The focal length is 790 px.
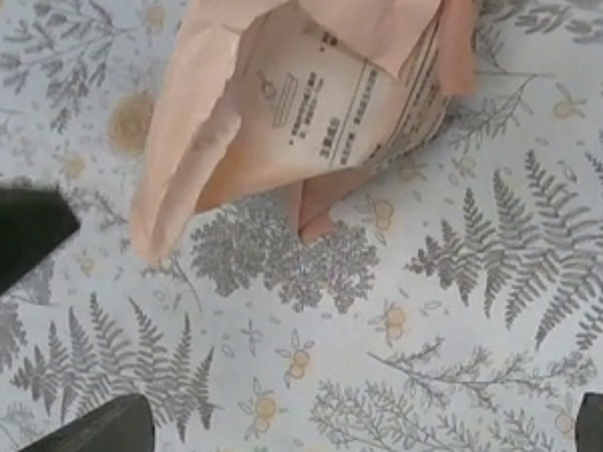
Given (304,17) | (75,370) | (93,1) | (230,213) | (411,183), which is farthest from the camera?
(93,1)

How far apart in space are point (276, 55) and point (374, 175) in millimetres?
107

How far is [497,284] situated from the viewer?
1.329 ft

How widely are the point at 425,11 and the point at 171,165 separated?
0.129m

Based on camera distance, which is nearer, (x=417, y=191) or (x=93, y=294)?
(x=417, y=191)

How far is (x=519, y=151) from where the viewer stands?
41.0 centimetres

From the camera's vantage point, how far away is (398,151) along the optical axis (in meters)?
0.388

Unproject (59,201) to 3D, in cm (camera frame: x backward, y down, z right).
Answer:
(-19.1, -0.5, -5.6)

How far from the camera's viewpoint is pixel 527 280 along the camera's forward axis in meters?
0.399

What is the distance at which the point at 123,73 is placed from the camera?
0.530 meters

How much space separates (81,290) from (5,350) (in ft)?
0.246

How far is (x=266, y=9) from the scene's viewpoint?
0.320m

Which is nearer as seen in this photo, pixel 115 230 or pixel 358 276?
pixel 358 276

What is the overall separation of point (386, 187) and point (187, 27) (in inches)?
6.42

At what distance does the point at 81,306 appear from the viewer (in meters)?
0.520

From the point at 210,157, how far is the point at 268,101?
0.050m

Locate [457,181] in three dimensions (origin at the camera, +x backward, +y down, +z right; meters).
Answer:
(-0.422, -0.023, 0.084)

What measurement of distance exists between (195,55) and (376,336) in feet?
0.617

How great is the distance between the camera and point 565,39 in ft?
1.339

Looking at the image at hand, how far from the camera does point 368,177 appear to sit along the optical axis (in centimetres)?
43.5

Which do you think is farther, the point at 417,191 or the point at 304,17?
the point at 417,191

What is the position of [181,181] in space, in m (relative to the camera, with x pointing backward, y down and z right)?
(-0.328, -0.017, -0.048)

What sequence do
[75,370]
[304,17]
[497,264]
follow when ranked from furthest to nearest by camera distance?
[75,370], [497,264], [304,17]
